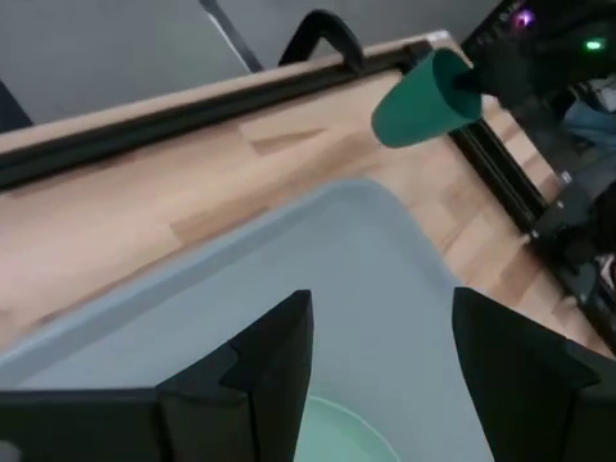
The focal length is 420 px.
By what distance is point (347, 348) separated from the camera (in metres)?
0.385

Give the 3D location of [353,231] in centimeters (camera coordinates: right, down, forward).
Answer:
(5.0, 0.1, 44.6)

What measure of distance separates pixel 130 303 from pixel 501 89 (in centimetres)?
33.0

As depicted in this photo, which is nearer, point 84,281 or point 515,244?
point 84,281

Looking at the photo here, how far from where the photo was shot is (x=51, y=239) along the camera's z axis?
0.323m

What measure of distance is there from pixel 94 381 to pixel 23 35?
57.71 inches

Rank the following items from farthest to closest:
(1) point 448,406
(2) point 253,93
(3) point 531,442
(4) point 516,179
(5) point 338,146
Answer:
1. (4) point 516,179
2. (5) point 338,146
3. (2) point 253,93
4. (1) point 448,406
5. (3) point 531,442

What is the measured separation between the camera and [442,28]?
8.702ft

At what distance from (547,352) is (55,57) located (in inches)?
64.65

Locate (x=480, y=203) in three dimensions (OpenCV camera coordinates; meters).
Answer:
(0.244, -0.039, 0.568)

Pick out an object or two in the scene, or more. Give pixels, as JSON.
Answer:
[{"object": "cup", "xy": [424, 100]}]

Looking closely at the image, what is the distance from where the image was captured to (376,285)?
1.407 feet

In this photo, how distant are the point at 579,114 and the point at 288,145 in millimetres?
2540

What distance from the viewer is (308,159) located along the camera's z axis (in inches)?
18.32

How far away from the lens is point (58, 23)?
1.428 meters

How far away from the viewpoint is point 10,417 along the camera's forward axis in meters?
0.038

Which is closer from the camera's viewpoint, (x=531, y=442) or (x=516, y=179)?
(x=531, y=442)

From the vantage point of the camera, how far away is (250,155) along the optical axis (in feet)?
1.423
